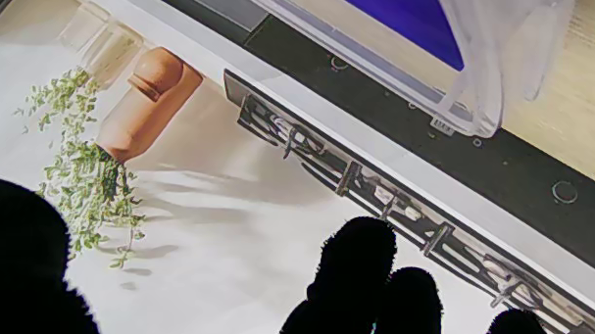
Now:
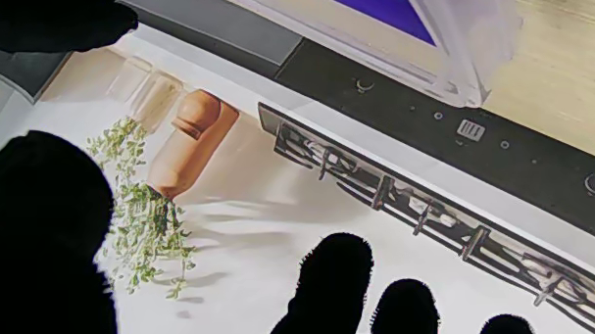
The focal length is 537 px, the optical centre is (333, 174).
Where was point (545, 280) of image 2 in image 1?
[504, 283]
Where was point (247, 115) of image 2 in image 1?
[211, 81]
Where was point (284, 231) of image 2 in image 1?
[242, 209]
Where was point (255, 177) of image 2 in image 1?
[215, 149]
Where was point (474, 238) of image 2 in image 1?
[438, 234]
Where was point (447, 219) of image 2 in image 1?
[412, 213]
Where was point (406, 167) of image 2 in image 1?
[375, 154]
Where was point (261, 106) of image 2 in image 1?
[227, 73]
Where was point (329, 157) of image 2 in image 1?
[296, 135]
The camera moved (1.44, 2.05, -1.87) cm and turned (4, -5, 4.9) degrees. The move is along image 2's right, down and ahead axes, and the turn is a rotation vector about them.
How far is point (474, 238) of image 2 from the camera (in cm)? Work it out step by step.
Match in image 1: (438, 234)
Lens distortion: small
Corrected for the turn = (438, 234) rotated by (-4, 5, -4.9) degrees = (495, 262)
Disparity in y = 262 − 238 = 24 px
Pixels from centre = 262 − 174 = 88 px
Depth = (focal length × move down − pixels from centre × move ahead) / disparity = (537 × 2.05 − 88 × (-1.87)) / 24 = (1100.85 − (-164.56)) / 24 = 1265.41 / 24 = 52.7 cm
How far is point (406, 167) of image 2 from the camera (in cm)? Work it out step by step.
Match in image 1: (375, 154)
Lens distortion: small
Corrected for the turn = (375, 154) rotated by (-4, 5, -4.9) degrees = (422, 186)
Disparity in y = 186 − 167 = 19 px
Pixels from centre = 186 − 174 = 12 px
Depth = (focal length × move down − pixels from centre × move ahead) / disparity = (537 × 2.05 − 12 × (-1.87)) / 19 = (1100.85 − (-22.44)) / 19 = 1123.29 / 19 = 59.1 cm
